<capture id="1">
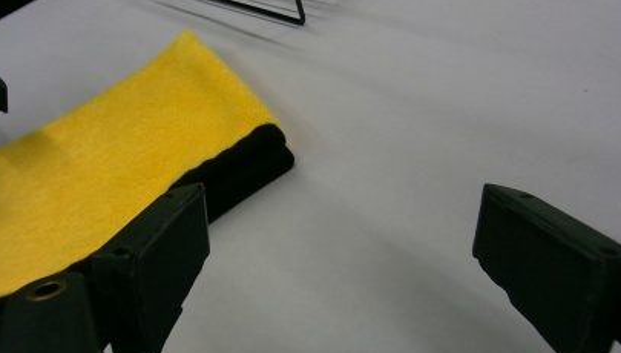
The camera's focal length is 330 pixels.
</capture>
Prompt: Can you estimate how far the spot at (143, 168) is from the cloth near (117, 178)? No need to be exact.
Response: 17 millimetres.

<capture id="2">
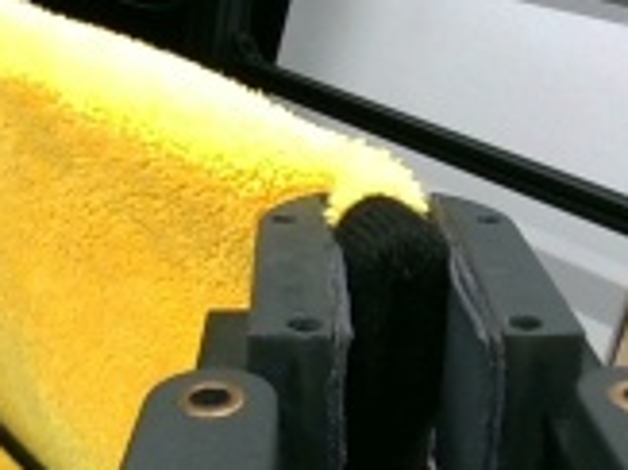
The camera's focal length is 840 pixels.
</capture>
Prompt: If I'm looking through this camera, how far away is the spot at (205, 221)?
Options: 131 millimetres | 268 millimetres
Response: 131 millimetres

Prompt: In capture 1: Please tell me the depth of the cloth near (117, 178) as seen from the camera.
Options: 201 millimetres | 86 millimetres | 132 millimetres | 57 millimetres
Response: 201 millimetres

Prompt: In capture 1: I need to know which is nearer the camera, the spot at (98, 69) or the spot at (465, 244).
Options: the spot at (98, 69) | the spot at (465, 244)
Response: the spot at (465, 244)

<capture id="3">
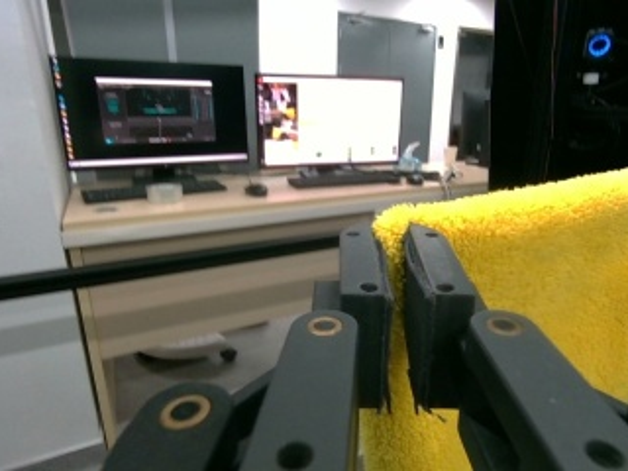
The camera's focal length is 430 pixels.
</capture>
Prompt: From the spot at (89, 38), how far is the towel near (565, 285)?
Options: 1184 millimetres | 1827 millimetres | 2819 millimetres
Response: 1827 millimetres

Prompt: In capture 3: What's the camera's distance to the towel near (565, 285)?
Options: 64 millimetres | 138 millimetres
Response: 138 millimetres

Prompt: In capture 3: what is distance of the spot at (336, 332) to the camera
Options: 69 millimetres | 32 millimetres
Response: 69 millimetres

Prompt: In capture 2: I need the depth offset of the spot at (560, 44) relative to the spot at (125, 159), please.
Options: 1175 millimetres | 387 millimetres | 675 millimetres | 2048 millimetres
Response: 1175 millimetres

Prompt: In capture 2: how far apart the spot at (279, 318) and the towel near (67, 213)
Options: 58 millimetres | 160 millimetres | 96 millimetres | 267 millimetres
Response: 96 millimetres

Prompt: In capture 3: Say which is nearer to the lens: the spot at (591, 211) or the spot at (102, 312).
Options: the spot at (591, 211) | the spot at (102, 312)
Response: the spot at (591, 211)

